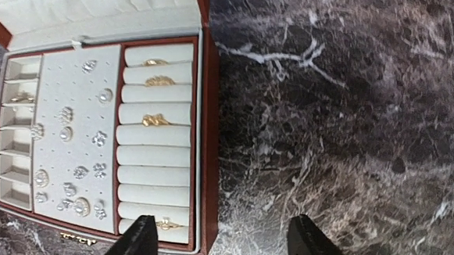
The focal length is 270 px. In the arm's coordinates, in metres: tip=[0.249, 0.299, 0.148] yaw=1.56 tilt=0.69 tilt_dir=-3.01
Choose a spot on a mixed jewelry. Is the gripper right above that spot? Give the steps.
Mixed jewelry: at (66, 133)
Going straight down, the gripper lands at: (240, 187)
Gap right in the image: about -0.135 m
Gap up in the image: about 0.042 m
Image right, in the arm's axes = (cos(yaw), sin(yaw)) = (cos(1.56), sin(1.56)) = (0.011, 1.000)
Image up, in the arm's axes = (-sin(yaw), cos(yaw)) = (-1.000, 0.011)
Move = gap right * image right + gap up * image up = -0.135 * (0.011, 1.000) + 0.042 * (-1.000, 0.011) = (-0.043, -0.135) m
Target = tip + move = (0.249, 0.299) + (-0.043, -0.135) = (0.206, 0.164) m
Distance to move = sqrt((-0.043)^2 + (-0.135)^2) = 0.142 m
Lined up (within 0.02 m)? 0.142 >= 0.02, so no
